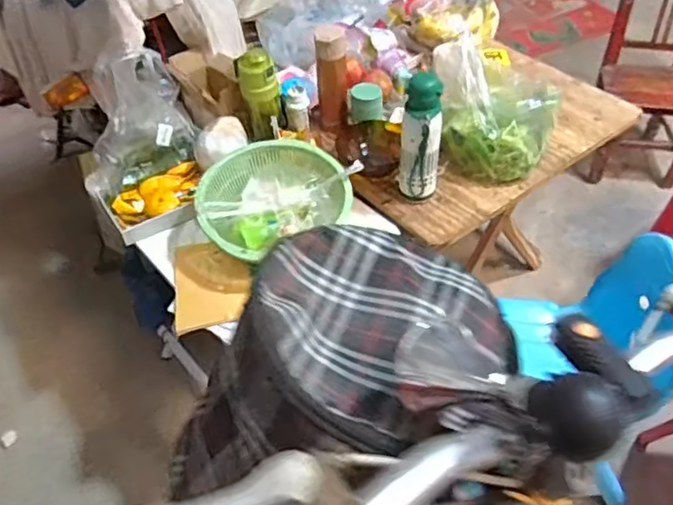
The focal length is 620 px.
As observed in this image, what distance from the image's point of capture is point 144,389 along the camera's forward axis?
5.242 ft

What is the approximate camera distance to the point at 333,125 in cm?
132.8

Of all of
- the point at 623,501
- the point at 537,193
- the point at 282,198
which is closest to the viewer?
the point at 282,198

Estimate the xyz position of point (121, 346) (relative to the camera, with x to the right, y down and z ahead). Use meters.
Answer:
(-0.556, 0.244, 1.608)

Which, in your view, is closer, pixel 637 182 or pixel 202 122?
pixel 202 122

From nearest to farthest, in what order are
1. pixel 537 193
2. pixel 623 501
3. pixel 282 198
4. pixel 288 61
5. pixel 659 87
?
pixel 282 198, pixel 623 501, pixel 288 61, pixel 659 87, pixel 537 193

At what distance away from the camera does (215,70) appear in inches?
53.70

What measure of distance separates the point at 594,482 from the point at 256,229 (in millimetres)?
870

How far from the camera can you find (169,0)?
3.742 feet

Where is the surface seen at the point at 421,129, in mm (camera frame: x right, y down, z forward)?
(143, -206, 1047)

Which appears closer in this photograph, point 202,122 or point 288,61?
point 202,122

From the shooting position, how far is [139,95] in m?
1.159

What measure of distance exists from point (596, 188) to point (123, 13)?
1.574 metres

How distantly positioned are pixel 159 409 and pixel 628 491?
1120 millimetres

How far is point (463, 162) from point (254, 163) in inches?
16.04

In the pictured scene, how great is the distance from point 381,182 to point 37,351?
37.09 inches

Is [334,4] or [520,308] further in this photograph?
[334,4]

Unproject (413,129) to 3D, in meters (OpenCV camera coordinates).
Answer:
(0.132, -0.211, 1.065)

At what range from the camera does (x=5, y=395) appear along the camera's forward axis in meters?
1.484

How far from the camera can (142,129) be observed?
3.871 feet

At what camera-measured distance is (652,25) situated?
6.322 ft

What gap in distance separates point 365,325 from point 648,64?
1.781m

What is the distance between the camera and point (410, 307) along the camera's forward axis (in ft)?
1.664
